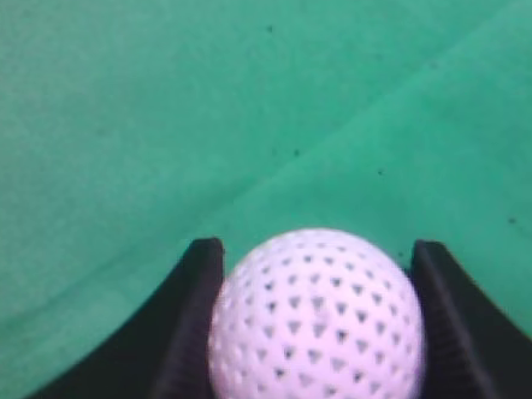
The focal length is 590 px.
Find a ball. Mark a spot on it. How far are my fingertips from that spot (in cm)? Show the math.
Where the fingertips would meet: pixel (322, 288), depth ≈ 12.0 cm
Ball: pixel (317, 341), depth ≈ 8.9 cm
Forward = object depth - fingertip depth = 8.9 - 12.0 = -3.1 cm
Right of the fingertips ≈ -0.1 cm
Down from the fingertips ≈ 0.0 cm
Total distance = √(forward² + right² + down²) = √((-3.1)² + (-0.1)² + 0.0²) = 3.1 cm
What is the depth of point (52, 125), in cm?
12.9
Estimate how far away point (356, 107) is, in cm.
13.1
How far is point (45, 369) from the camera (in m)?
0.132
